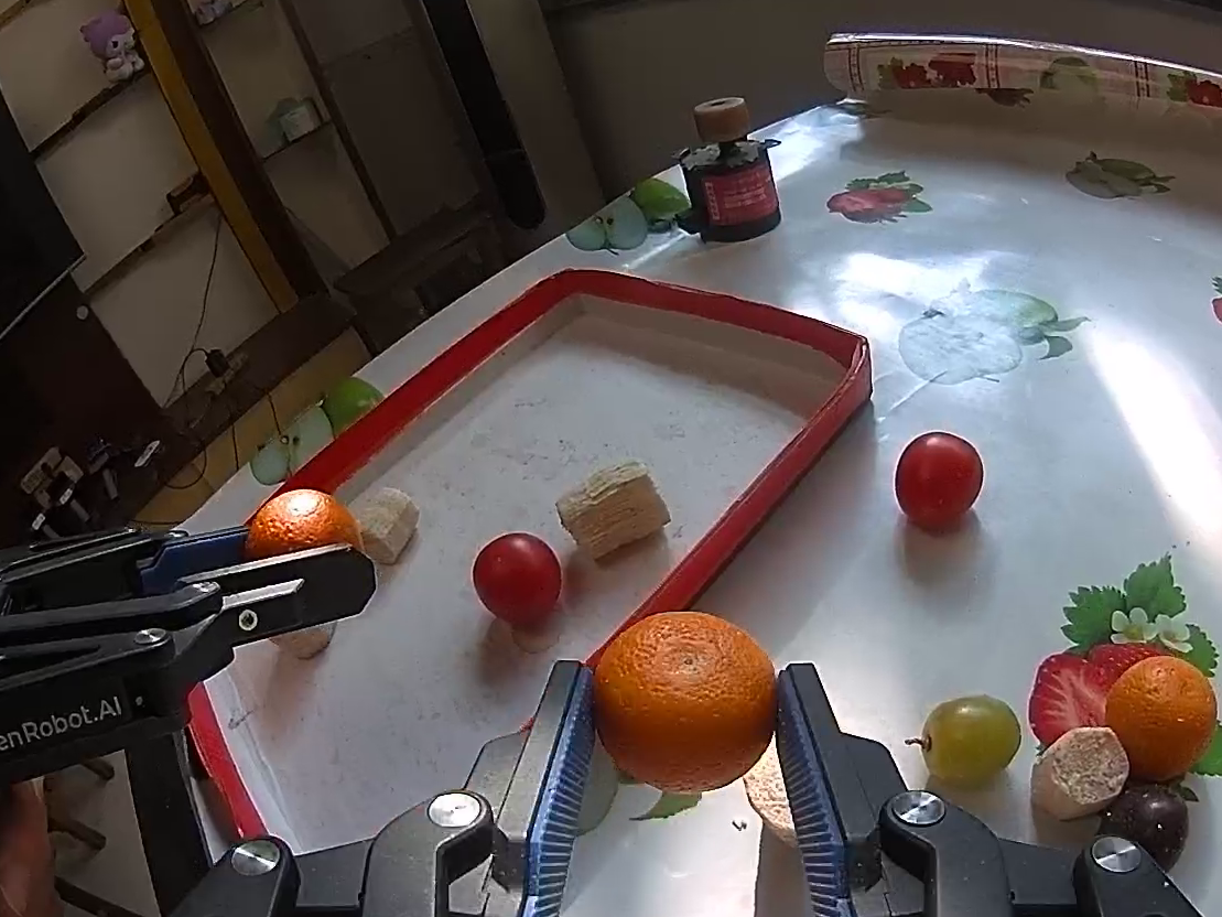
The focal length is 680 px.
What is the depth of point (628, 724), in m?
0.117
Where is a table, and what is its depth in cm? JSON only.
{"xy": [1158, 452], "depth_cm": 22.5}
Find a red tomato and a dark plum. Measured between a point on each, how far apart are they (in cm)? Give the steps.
Red tomato: pixel (517, 578), depth ≈ 23.2 cm
Dark plum: pixel (1146, 826), depth ≈ 12.7 cm
Offset in the image plane ≈ 18.2 cm
Depth offset = 23.2 − 12.7 = 10.5 cm
Distance = √(offset in the image plane² + depth offset²) = √(18.2² + 10.5²) = 21.0 cm
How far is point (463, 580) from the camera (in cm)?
26.9
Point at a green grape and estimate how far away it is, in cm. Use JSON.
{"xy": [970, 737], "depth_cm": 16.1}
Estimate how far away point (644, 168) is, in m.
1.983
